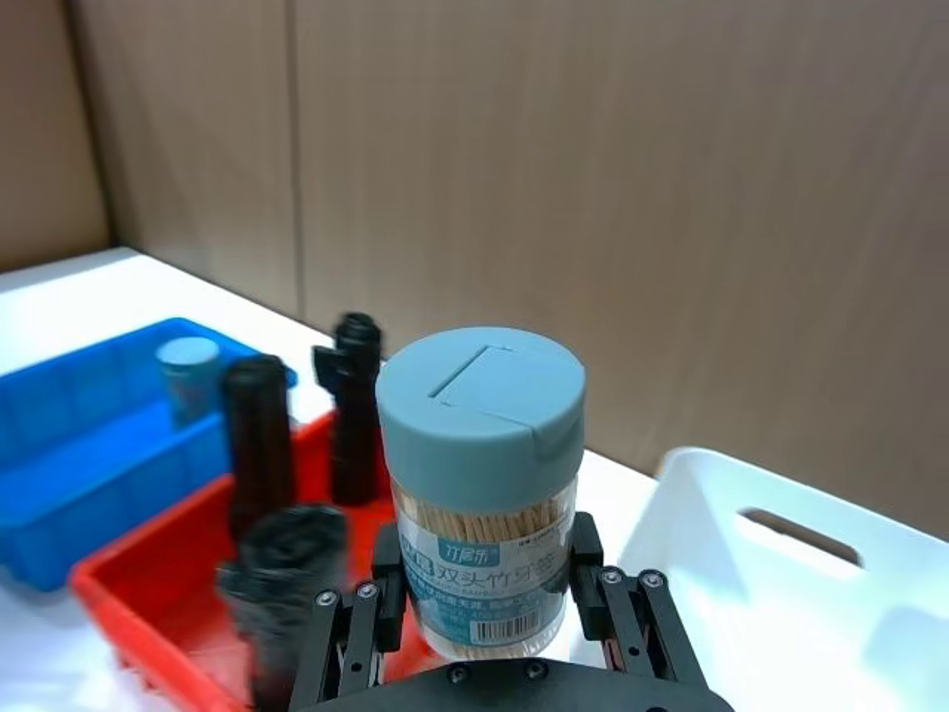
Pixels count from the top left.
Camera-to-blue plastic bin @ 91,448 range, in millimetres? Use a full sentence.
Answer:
From the lens, the blue plastic bin @ 91,448 is about 510 mm away.
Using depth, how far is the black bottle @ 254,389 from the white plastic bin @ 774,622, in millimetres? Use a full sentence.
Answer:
The actual distance between the black bottle @ 254,389 and the white plastic bin @ 774,622 is close to 395 mm.
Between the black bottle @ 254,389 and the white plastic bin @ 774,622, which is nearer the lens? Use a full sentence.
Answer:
For the white plastic bin @ 774,622 versus the black bottle @ 254,389, closer to the camera is the black bottle.
